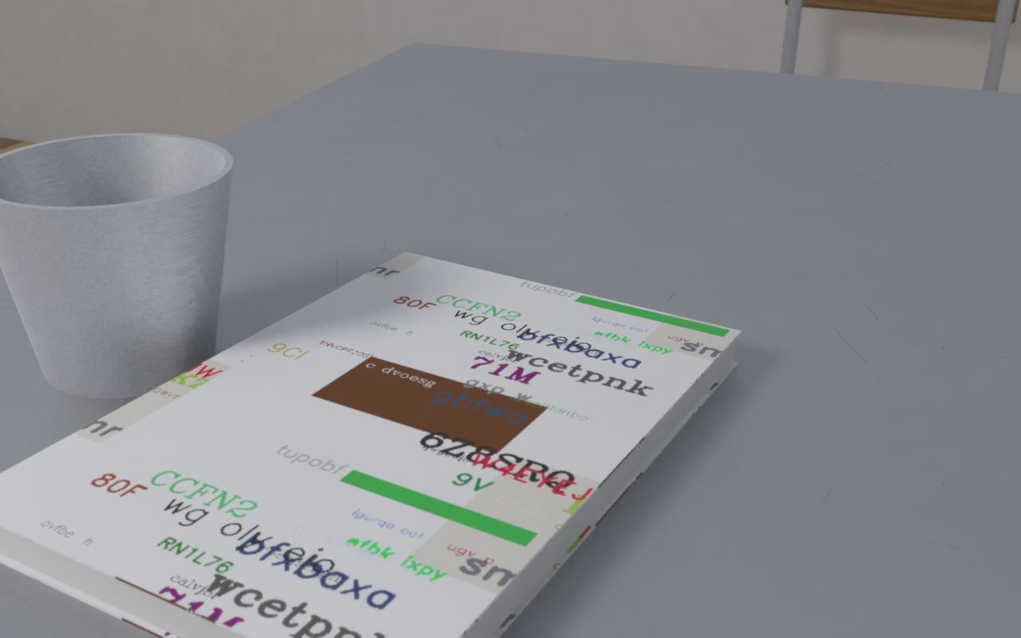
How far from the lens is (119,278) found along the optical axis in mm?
394

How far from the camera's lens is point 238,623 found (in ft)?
0.94

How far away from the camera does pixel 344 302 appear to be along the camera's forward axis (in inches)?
18.35

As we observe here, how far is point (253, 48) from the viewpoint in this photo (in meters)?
3.12

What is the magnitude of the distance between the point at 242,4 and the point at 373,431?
2.92 m

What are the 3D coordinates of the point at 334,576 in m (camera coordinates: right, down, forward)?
(-0.047, 0.069, 0.305)

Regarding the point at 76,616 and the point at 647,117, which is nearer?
the point at 76,616

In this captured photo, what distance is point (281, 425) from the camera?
0.38 metres

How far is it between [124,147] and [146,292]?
0.09 meters

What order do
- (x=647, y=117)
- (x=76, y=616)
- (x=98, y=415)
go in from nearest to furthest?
(x=76, y=616)
(x=98, y=415)
(x=647, y=117)

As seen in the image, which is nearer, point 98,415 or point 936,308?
point 98,415

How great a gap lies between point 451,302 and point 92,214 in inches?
5.82

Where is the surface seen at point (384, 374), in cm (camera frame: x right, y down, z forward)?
(-4.5, 2.0, 41.0)

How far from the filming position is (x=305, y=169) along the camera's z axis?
0.68 metres

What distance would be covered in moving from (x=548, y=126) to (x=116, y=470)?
18.81 inches

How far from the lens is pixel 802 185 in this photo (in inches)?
26.07

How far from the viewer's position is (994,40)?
2111mm

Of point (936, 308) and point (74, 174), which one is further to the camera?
point (936, 308)

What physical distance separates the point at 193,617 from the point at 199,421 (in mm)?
95

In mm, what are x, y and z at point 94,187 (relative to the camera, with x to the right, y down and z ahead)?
(-166, -52, 457)

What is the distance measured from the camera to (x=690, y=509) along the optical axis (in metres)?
0.36

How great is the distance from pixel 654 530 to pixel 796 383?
118mm

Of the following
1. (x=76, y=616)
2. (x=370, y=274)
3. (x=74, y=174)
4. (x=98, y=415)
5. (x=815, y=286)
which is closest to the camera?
(x=76, y=616)
